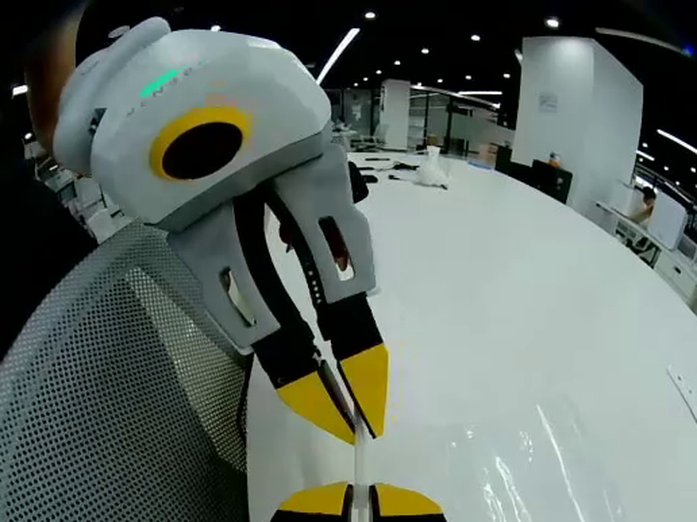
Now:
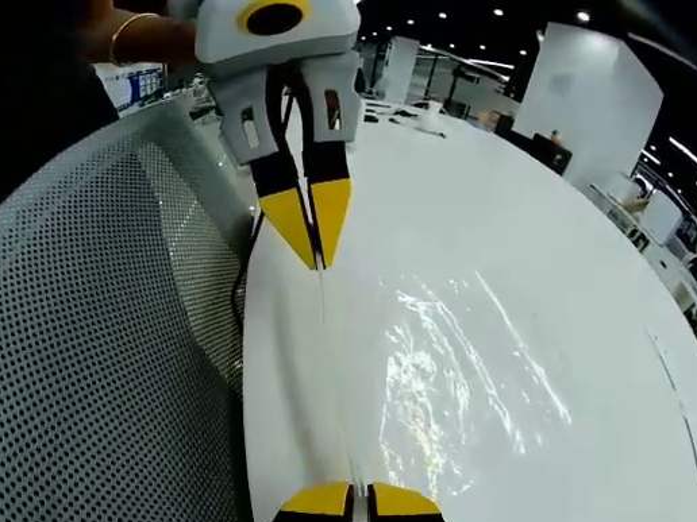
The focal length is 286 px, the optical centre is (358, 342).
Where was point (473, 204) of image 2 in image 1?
[480, 271]
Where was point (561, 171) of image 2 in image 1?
[564, 197]
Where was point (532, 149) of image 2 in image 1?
[533, 178]
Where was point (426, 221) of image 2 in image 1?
[431, 308]
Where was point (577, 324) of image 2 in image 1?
[594, 394]
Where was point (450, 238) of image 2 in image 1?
[457, 324]
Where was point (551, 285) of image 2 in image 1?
[566, 354]
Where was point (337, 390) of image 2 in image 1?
hidden
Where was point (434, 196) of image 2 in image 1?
[439, 271]
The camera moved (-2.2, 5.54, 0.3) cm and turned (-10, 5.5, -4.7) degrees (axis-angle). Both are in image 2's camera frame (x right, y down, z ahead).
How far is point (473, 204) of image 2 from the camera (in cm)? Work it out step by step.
Match in image 1: (480, 271)
Lens distortion: too large to triangulate
Estimated depth ≈ 37.6 cm
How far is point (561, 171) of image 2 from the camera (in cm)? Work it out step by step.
Match in image 1: (564, 197)
Lens distortion: too large to triangulate
Estimated depth ≈ 161.3 cm
